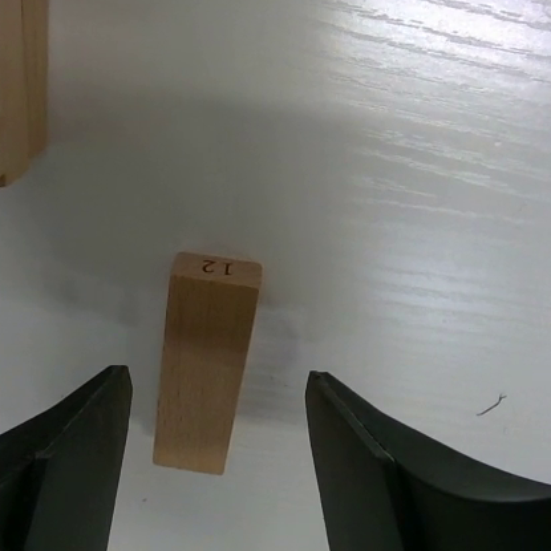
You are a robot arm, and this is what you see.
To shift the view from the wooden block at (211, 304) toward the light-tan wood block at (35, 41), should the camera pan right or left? left
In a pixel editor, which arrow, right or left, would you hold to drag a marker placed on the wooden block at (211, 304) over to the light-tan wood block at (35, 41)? left
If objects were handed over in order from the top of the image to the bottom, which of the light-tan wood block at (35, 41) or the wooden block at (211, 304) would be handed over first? the light-tan wood block
